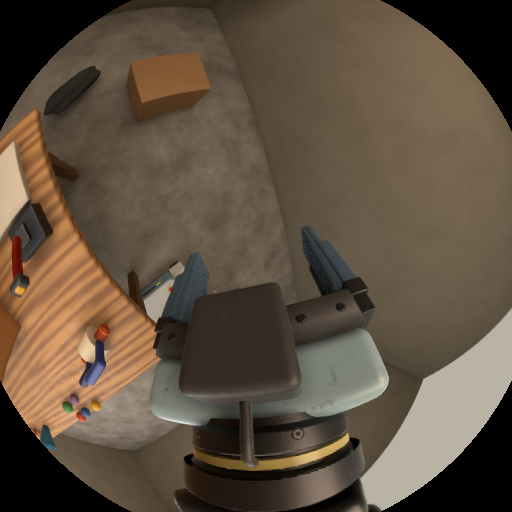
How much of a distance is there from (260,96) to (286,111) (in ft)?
1.03

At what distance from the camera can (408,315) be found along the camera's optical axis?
3.956 feet

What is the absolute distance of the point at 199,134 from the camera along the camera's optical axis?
1.02m

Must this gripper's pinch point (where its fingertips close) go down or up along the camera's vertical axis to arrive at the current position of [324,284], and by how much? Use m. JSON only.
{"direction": "down", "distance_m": 0.023}

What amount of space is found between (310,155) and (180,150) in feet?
3.27

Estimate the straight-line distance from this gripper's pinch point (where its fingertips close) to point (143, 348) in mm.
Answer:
631

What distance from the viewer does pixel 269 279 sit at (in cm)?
207.8

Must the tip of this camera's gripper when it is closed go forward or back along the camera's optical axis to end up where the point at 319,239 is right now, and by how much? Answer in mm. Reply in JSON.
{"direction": "back", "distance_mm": 33}

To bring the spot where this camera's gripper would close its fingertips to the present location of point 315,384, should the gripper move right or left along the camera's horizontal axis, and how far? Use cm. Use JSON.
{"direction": "right", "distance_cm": 2.3}

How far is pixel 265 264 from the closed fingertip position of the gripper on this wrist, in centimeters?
179.4

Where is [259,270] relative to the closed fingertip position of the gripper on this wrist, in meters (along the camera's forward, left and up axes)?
(1.749, -0.043, -0.165)

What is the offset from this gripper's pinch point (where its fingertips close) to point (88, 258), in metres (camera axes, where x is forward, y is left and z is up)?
(0.149, 0.451, -0.011)

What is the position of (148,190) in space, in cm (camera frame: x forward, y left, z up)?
(93.7, 72.2, 44.0)

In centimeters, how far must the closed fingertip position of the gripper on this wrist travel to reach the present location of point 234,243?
142.8

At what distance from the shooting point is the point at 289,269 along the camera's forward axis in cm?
231.7

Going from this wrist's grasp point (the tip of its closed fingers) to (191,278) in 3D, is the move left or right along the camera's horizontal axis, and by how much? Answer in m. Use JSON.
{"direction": "left", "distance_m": 0.045}

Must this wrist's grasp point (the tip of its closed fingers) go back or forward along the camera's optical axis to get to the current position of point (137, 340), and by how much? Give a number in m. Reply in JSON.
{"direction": "forward", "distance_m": 0.300}

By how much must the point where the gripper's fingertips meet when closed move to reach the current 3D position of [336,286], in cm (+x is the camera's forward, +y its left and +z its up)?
(-7.1, -4.8, -2.1)

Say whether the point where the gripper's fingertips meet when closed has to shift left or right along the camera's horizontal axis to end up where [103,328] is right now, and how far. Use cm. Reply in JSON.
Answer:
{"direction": "left", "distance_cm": 43.5}

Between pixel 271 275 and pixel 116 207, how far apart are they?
1.76 m
